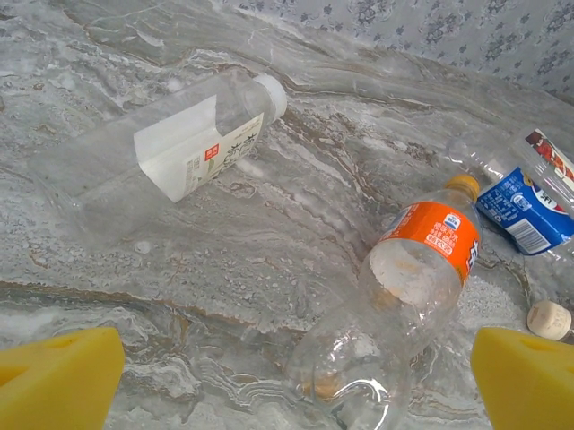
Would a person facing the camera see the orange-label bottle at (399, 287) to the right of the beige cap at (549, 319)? Yes
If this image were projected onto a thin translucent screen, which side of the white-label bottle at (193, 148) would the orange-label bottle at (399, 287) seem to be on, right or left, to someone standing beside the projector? Right
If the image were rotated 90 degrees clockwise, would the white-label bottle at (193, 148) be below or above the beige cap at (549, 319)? Above
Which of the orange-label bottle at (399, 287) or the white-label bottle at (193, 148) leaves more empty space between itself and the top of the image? The orange-label bottle
